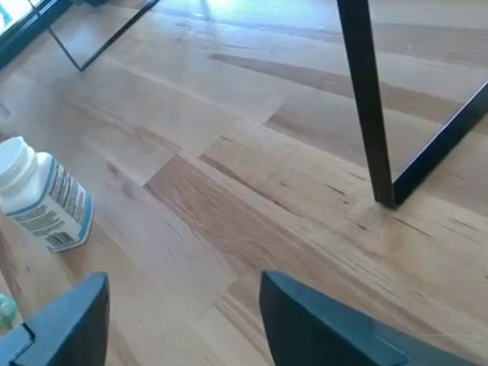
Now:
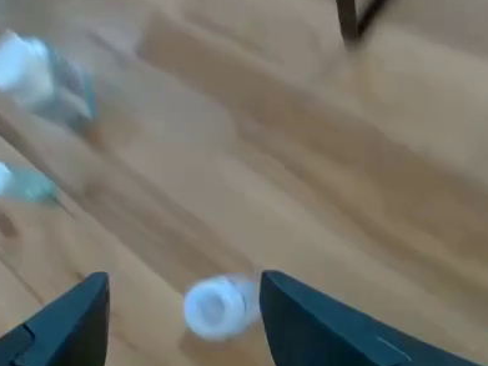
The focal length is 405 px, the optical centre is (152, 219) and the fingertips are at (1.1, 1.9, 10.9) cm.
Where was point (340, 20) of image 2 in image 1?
[372, 183]
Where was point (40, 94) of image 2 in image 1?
[24, 200]
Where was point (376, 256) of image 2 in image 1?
out of view
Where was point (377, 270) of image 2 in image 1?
out of view
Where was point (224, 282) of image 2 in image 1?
out of view
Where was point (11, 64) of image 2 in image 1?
[1, 162]
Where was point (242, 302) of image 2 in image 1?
out of view
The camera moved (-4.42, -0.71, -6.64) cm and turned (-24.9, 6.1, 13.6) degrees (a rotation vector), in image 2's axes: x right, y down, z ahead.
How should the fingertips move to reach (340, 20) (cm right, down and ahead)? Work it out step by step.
Match in image 1: (372, 183)
Lens distortion: small
Corrected for the turn = (372, 183) rotated by (24.9, -6.1, -13.6) degrees = (313, -62)
Shift in y = -62 − 20 = -82 px
Pixels from centre = -62 − 219 = -281 px
Depth = (focal length × move down − pixels from centre × move ahead) ÷ shift = (405 × (-0.71) − (-281) × (-6.64)) ÷ (-82) = (-287.55 − 1865.84) ÷ (-82) = -2153.39 ÷ (-82) = 26.3 cm
Right of the camera = (x − centre x) × depth ÷ focal length = (340 − 152) × 26.3 ÷ 405 = 12.2 cm
Down from the camera = (y − centre y) × depth ÷ focal length = (20 − 219) × 26.3 ÷ 405 = -12.9 cm
Offset = (right, down, depth) − fingertips = (12.2, -12.9, 26.3) − (1.1, 1.9, 10.9) = (11.1, -14.8, 15.4) cm
Between the fingers? no
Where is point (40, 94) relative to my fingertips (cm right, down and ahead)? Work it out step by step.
Match in image 1: (24, 200)
Lens distortion: small
Corrected for the turn = (24, 200) rotated by (24.9, -6.1, -13.6) degrees = (-67, 48)
Shift in x = -67 − 40 = -107 px
Pixels from centre = -67 − 152 = -219 px
Depth = (focal length × move right − pixels from centre × move ahead) ÷ shift = (405 × (-4.42) − (-219) × (-6.64)) ÷ (-107) = (-1790.1 − 1454.16) ÷ (-107) = -3244.26 ÷ (-107) = 30.3 cm
Right of the camera = (x − centre x) × depth ÷ focal length = (40 − 152) × 30.3 ÷ 405 = -8.4 cm
Down from the camera = (y − centre y) × depth ÷ focal length = (94 − 219) × 30.3 ÷ 405 = -9.4 cm
Offset = (right, down, depth) − fingertips = (-8.4, -9.4, 30.3) − (1.1, 1.9, 10.9) = (-9.5, -11.3, 19.4) cm
Between the fingers? no
